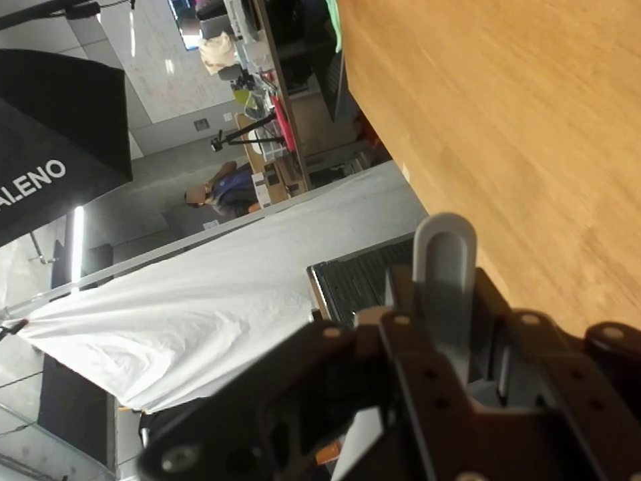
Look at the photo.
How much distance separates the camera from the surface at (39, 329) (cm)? Roughly 200.2 centimeters.
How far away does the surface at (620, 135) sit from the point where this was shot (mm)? 255 millimeters from the camera.
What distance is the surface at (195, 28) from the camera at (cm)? Maybe 388.1 centimeters.
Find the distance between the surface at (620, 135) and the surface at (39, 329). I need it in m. I get 2.197 meters.
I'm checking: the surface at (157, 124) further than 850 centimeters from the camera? no
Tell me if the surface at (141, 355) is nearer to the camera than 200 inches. yes
